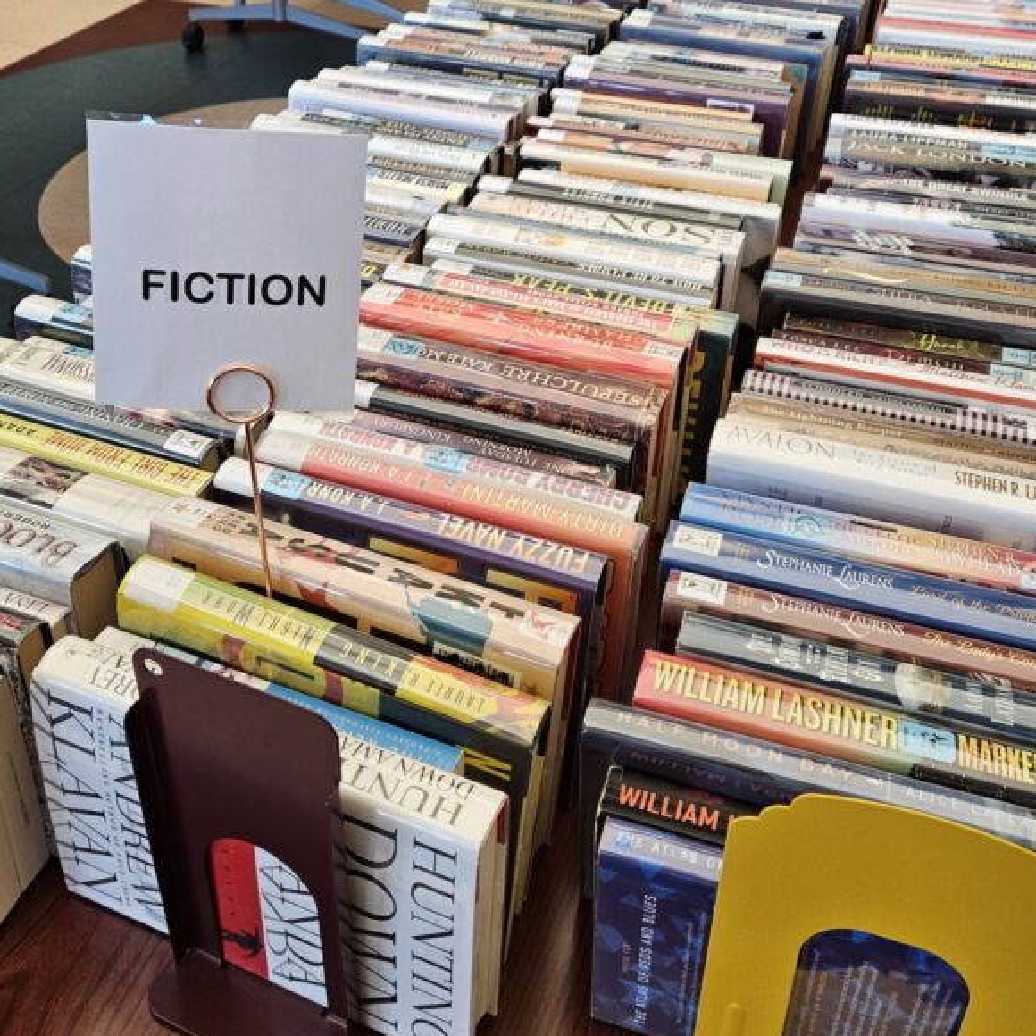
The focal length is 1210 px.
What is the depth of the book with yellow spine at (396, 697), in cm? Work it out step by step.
Opposite edges: (137, 560), (535, 852)
Actual size ≈ 33.7 cm
Size in pixels = √((535 − 137)² + (852 − 560)²) = 494 px
Distance = focal length × actual size / size in pixels = 1210 × 33.7 / 494 = 82.5 cm
